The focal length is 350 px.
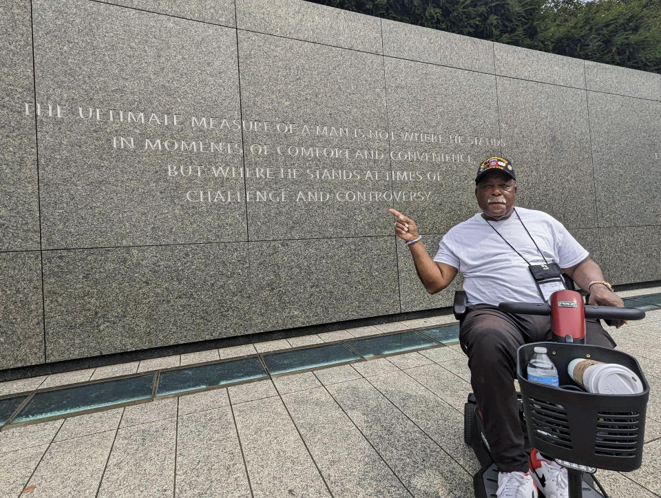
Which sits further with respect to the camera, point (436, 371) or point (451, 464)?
point (436, 371)

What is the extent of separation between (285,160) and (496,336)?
3.26 metres

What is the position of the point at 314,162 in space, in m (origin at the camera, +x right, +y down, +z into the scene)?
(-0.20, -1.05, 4.27)

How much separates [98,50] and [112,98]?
0.50 m

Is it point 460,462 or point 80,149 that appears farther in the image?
point 80,149

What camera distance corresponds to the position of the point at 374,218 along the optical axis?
14.9 ft

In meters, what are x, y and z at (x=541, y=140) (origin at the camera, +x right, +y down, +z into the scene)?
(3.33, -1.71, 5.51)

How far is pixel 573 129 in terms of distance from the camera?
18.9 feet

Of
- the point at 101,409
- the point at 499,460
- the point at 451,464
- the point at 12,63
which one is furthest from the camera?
the point at 12,63

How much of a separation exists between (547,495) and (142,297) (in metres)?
3.56

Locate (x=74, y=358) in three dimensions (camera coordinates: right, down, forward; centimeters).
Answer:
(-245, 105, 335)

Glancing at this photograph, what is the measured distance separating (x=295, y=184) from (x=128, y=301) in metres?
2.18

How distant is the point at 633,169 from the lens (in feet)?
20.2

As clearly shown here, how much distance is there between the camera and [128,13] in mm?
3639

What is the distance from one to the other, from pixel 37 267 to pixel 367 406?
3.24m

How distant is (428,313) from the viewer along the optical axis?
4816mm

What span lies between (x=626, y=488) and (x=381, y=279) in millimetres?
3114

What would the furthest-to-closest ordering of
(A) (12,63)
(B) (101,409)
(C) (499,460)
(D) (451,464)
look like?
(A) (12,63) → (B) (101,409) → (D) (451,464) → (C) (499,460)

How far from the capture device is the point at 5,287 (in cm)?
318

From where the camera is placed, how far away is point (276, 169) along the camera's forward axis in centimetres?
410

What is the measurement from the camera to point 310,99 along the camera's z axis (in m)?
4.29

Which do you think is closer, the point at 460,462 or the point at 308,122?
the point at 460,462

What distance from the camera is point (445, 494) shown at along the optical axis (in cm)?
159
